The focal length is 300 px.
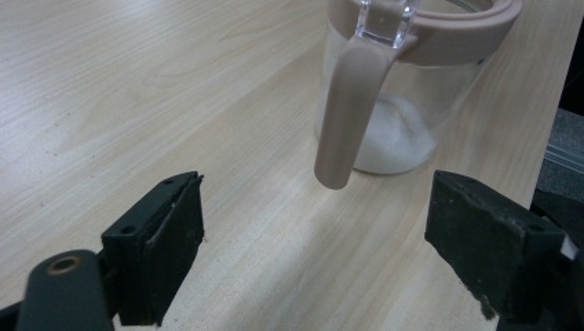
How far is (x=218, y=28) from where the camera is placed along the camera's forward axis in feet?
0.918

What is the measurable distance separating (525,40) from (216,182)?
1.084 ft

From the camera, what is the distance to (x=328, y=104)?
0.381 feet

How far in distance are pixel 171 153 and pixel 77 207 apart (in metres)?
0.056

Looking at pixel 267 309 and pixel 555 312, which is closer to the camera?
pixel 555 312

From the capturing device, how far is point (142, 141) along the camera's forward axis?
0.190 meters

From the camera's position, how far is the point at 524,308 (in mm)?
68

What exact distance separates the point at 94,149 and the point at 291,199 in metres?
0.126

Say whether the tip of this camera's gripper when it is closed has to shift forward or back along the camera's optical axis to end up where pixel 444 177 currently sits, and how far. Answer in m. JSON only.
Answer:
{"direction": "back", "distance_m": 0.023}

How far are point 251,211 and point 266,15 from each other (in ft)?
0.729

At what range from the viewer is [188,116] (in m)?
0.206

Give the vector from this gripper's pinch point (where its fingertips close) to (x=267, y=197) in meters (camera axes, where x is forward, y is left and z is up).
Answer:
(0.055, 0.023, -0.011)

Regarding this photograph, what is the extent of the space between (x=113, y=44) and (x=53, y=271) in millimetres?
258

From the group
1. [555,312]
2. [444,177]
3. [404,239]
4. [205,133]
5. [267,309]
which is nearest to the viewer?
[555,312]

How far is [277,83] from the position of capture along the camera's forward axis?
23.2cm

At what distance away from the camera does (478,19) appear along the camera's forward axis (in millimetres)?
107

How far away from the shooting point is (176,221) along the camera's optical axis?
2.99 inches

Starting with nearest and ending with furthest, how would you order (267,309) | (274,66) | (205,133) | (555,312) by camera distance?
(555,312) < (267,309) < (205,133) < (274,66)

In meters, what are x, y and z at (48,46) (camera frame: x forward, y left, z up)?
(0.251, 0.206, 0.101)

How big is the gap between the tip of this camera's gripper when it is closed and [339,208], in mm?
57

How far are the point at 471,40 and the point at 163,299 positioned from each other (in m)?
0.129

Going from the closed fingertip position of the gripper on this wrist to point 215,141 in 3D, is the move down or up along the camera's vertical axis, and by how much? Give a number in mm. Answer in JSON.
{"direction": "up", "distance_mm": 23}

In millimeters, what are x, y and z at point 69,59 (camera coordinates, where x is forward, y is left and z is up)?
(240, 180, 86)

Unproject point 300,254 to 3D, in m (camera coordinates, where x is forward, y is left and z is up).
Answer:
(0.149, -0.004, -0.044)

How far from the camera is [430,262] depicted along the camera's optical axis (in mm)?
149

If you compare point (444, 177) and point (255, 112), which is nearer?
point (444, 177)

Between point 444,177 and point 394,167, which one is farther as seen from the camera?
point 394,167
